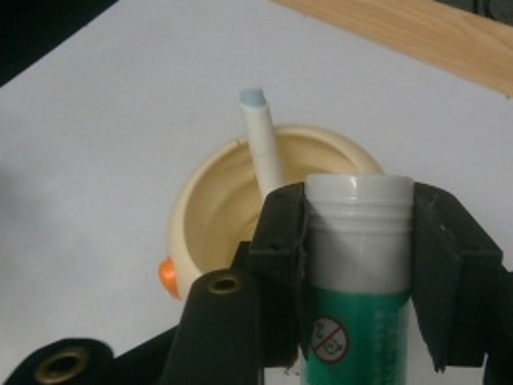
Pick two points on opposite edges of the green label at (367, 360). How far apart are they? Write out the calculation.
True span ≈ 2.1 cm
Edge pixels: (309, 358), (405, 362)
Span in the image = √((405 − 309)² + (362 − 358)²) = 96 px
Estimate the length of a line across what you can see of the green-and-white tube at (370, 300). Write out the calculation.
True span ≈ 2.0 cm
Edge pixels: (314, 300), (406, 301)
Span in the image = √((406 − 314)² + (301 − 300)²) = 92 px
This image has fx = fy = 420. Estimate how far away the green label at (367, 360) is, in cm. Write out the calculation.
Distance = focal length × true span ÷ span in the image = 420 × 2.1 ÷ 96 = 9.2 cm
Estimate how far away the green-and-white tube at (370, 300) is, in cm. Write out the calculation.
Distance = focal length × true span ÷ span in the image = 420 × 2.0 ÷ 92 = 9.1 cm
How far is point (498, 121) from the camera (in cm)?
29.7
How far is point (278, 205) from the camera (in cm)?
9.3
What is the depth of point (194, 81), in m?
0.365
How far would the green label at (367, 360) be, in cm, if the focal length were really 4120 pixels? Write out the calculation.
Distance = focal length × true span ÷ span in the image = 4120 × 2.1 ÷ 96 = 90.1 cm
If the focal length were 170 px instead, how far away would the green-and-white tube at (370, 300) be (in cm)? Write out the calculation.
Distance = focal length × true span ÷ span in the image = 170 × 2.0 ÷ 92 = 3.7 cm
